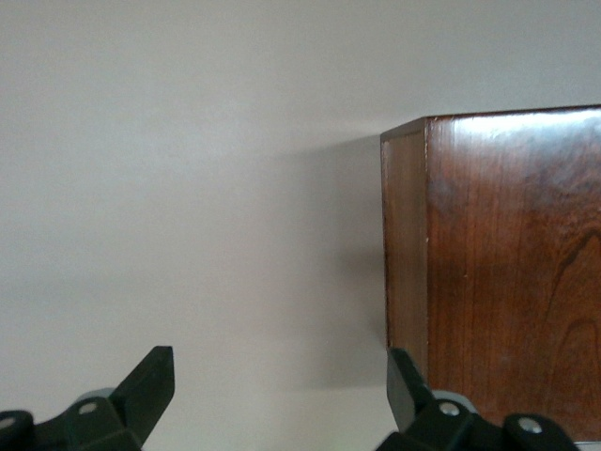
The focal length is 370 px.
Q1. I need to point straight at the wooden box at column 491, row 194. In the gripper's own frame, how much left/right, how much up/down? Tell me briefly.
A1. It's 7 inches right and 3 inches up.

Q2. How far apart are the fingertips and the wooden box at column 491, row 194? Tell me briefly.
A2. My estimate: 11 inches.

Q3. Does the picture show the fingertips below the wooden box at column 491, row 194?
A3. Yes.

